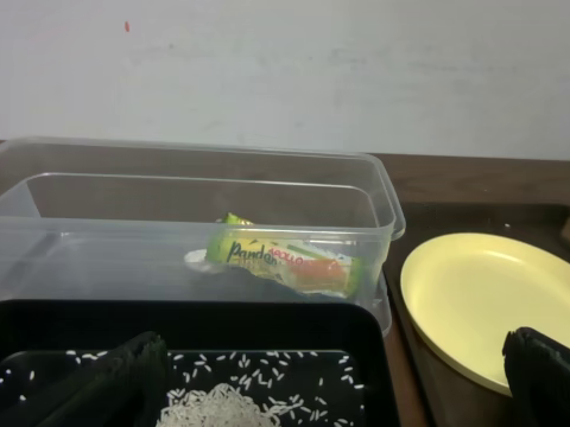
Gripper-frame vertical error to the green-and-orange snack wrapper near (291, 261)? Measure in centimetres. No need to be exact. 7 cm down
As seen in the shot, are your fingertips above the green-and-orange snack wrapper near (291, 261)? no
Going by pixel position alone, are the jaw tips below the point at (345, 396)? no
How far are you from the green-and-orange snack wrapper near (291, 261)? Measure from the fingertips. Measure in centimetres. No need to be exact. 17 cm
